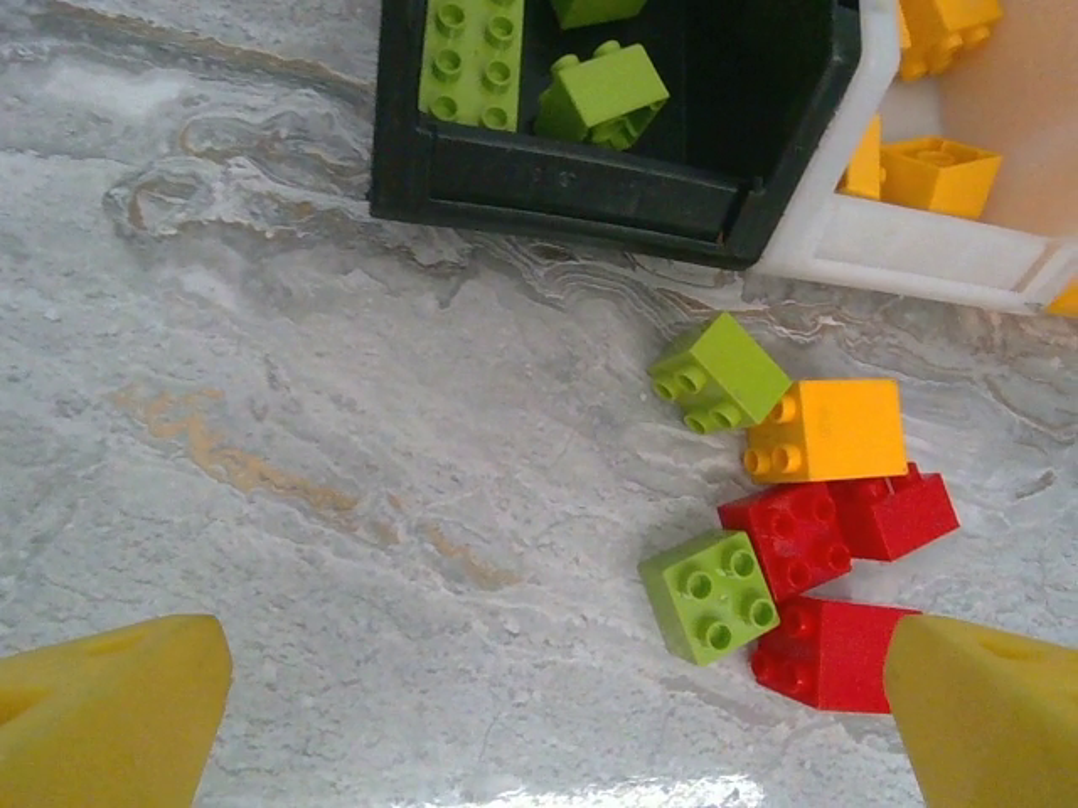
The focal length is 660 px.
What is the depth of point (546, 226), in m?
0.191
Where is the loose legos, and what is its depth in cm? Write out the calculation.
Location: (792, 522)
Opposite edges: (725, 655), (827, 380)
Span in the image = √((827 - 725)² + (655 - 380)²) = 293 px
Real span ≈ 9.1 cm
Distance = focal length · real span / span in the image = 660 · 9.1 / 293 = 20.5 cm
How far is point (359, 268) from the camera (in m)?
0.204
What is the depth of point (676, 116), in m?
0.241
